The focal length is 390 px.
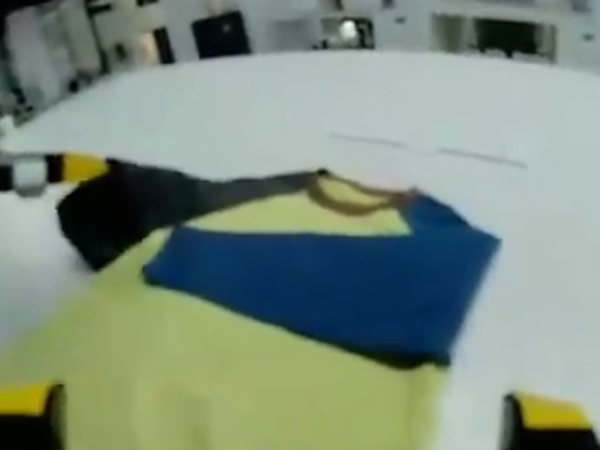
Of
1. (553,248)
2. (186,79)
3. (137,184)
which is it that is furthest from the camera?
(186,79)

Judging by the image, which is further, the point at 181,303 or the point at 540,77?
the point at 540,77

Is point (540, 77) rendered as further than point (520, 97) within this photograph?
Yes

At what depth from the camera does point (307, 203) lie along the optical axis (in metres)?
0.425

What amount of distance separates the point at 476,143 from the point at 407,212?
0.204 metres

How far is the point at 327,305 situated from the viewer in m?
0.297

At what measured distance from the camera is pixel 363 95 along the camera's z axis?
72.6 cm

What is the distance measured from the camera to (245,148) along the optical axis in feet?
1.967

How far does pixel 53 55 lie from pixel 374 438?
5680mm

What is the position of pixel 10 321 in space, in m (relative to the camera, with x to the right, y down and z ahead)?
(-0.330, 0.116, 0.339)

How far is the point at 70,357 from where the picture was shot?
28.8 centimetres

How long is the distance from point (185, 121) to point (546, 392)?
0.797 metres

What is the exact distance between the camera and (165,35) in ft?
10.520

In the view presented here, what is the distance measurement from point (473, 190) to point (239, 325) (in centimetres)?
29.2

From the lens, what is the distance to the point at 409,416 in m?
0.207

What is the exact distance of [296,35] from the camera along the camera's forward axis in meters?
2.766

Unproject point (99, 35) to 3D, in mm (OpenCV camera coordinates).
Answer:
(-2784, -2666, 4373)

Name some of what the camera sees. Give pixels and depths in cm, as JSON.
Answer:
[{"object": "T-shirt", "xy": [276, 347], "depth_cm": 27.0}]
